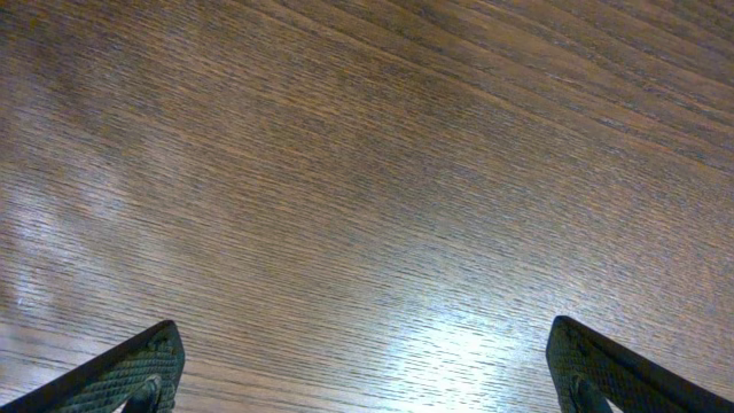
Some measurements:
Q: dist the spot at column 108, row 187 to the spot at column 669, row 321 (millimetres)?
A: about 233 mm
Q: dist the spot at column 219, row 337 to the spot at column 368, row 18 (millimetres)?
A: about 136 mm
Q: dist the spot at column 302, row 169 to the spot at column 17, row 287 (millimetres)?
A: about 123 mm
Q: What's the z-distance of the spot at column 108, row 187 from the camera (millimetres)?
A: about 132 mm
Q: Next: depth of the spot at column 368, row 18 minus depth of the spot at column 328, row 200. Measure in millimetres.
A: about -20 mm
